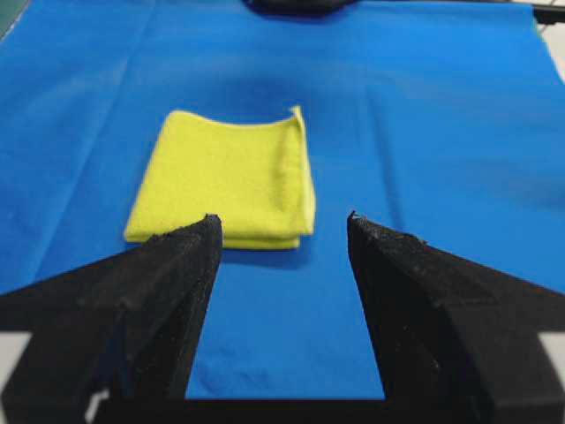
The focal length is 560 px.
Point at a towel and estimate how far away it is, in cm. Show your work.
Position in the image: (225, 187)
Endpoints: (143, 177), (311, 177)
Apparent size = 311 − 143 = 168 px
Physical size ≈ 14.7 cm
Depth = focal length × physical size / apparent size = 560 × 14.7 / 168 = 49.0 cm
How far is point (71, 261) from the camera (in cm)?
44.3
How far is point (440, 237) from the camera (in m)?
0.473
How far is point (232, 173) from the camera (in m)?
0.496
